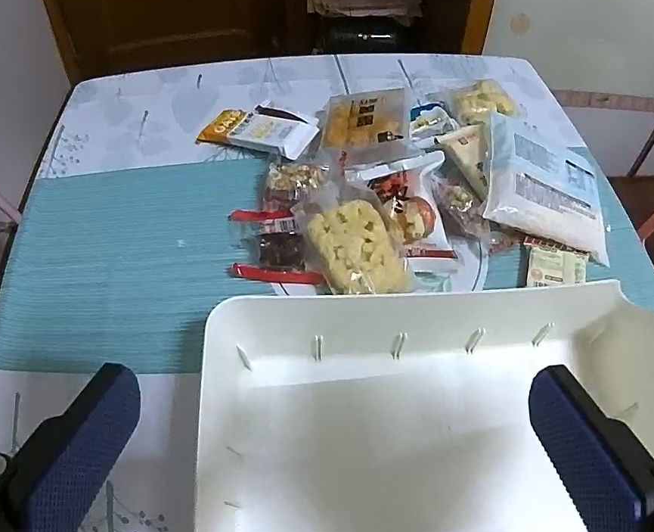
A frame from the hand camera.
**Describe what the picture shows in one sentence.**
A gripper with two dark fingers is held over a white plastic bin, with a heap of assorted plastic packets behind it on a table with a patterned cloth and a teal strip.

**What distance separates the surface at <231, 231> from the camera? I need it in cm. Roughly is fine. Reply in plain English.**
Estimated at 41 cm.

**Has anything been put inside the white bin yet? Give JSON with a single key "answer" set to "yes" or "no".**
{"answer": "no"}

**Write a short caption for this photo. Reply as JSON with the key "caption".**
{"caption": "A pile of packaged goods on a table behind an empty white bin"}

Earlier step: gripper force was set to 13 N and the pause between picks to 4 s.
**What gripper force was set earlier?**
The gripper force was set to 13 N.

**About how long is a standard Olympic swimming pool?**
An Olympic swimming pool is 50 metres long.

